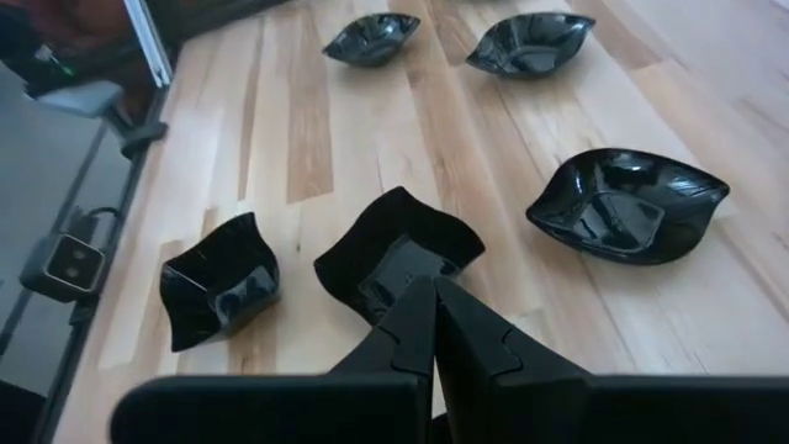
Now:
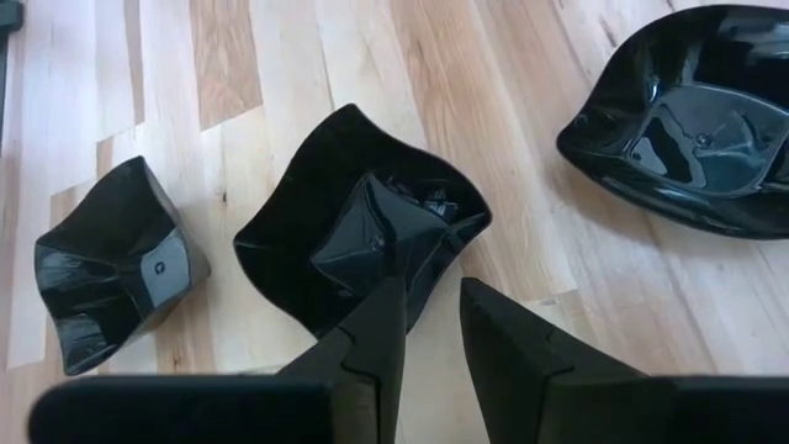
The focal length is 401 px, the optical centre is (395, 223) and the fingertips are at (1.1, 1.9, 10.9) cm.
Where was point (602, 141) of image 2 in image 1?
[553, 215]
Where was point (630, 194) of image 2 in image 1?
[571, 242]
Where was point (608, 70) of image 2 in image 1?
[553, 179]
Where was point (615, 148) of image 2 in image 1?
[561, 220]
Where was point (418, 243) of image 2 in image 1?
[436, 273]
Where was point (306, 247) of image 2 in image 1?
[358, 276]
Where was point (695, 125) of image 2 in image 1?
[608, 213]
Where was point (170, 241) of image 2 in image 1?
[261, 270]
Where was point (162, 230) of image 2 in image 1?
[256, 262]
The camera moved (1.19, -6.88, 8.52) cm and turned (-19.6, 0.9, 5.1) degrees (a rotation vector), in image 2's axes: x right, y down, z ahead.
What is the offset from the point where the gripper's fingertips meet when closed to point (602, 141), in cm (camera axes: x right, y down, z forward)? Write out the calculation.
Match in image 1: (553, 215)
Lens distortion: small
Without the rotation = (553, 215) rotated by (19.6, -0.9, -5.1) degrees = (549, 56)
Shift in y = 56 - 141 = -85 px
Pixels from centre = 56 - 223 = -167 px
Depth = (focal length * move down - pixels from centre * move ahead) / shift = (401 * (-6.88) - (-167) * 8.52) / (-85) = (-2758.88 - (-1422.84)) / (-85) = -1336.04 / (-85) = 15.7 cm
Right of the camera = (x - centre x) * depth / focal length = (602 - 395) * 15.7 / 401 = 8.1 cm
Down from the camera = (y - centre y) * depth / focal length = (141 - 223) * 15.7 / 401 = -3.2 cm
Offset = (right, down, depth) - fingertips = (8.1, -3.2, 15.7) - (1.1, 1.9, 10.9) = (7.0, -5.1, 4.8) cm
Between the fingers? no
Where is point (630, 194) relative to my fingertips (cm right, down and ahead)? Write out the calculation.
Match in image 1: (571, 242)
Lens distortion: small
Without the rotation = (571, 242) rotated by (19.6, -0.9, -5.1) degrees = (567, 85)
Shift in y = 85 - 194 = -109 px
Pixels from centre = 85 - 223 = -138 px
Depth = (focal length * move down - pixels from centre * move ahead) / shift = (401 * (-6.88) - (-138) * 8.52) / (-109) = (-2758.88 - (-1175.76)) / (-109) = -1583.12 / (-109) = 14.5 cm
Right of the camera = (x - centre x) * depth / focal length = (630 - 395) * 14.5 / 401 = 8.5 cm
Down from the camera = (y - centre y) * depth / focal length = (194 - 223) * 14.5 / 401 = -1.0 cm
Offset = (right, down, depth) - fingertips = (8.5, -1.0, 14.5) - (1.1, 1.9, 10.9) = (7.4, -2.9, 3.6) cm
Between the fingers? no
